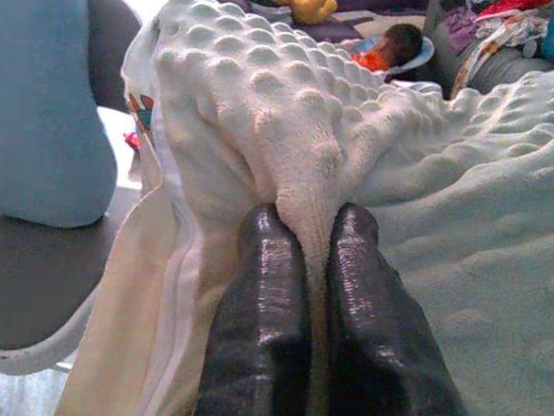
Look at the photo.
Query: Guess how far the point at <501, 103> is from the lens. In cm, please.
Result: 18.8 cm
Query: distance camera the point at <25, 21>
In cm, please.
Result: 49.3 cm
Query: The point at <501, 103> is how far from the point at <54, 220> (cm)?
Result: 63.6 cm
Query: How far are the point at <445, 215> and the point at <25, 21> from each other (cm)?
Result: 58.9 cm
Query: From where this photo was taken, how far away is the point at <237, 22> (cm)?
Result: 16.0 cm
Query: I'd like to know the distance between the point at <529, 162> and the point at <495, 24>. In cm, please.
Result: 135.6 cm
Query: Depth of the point at <495, 24> from the viewer (cm)?
Result: 118.8 cm
Query: How far off is the point at <54, 220> from whoever took this picture (cm)?
Result: 61.1 cm
